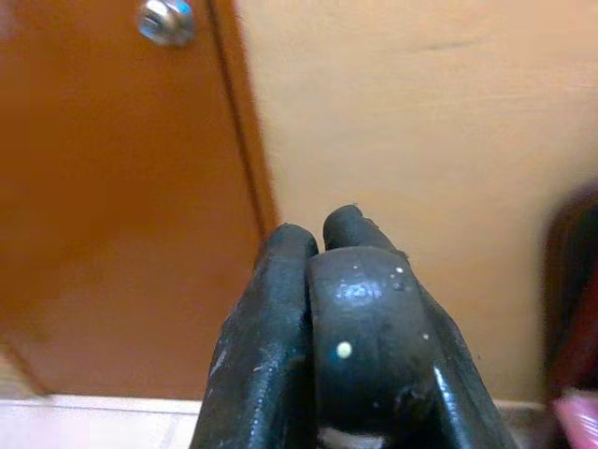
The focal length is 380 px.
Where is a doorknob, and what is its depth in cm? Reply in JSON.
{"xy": [166, 20], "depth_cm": 46.2}
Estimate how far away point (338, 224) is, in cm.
9.1
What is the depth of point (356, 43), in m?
0.47
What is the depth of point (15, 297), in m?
0.84
